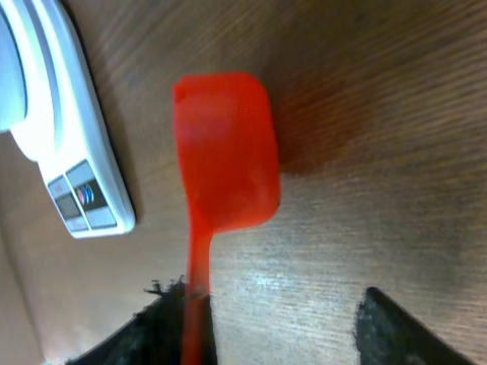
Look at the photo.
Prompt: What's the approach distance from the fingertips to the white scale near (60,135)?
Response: Estimated 7.2 inches.

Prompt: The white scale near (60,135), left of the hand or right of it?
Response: Confirmed: left.

